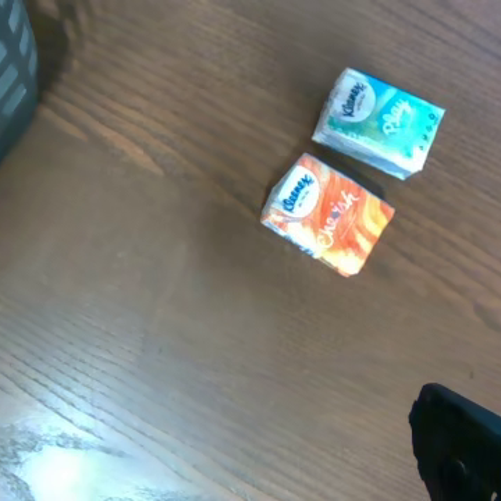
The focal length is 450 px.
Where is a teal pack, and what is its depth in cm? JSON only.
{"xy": [379, 121], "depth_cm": 30.6}
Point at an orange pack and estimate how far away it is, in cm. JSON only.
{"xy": [329, 213], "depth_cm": 29.9}
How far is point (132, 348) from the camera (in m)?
0.312
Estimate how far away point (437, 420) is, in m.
0.085
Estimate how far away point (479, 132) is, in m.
0.339
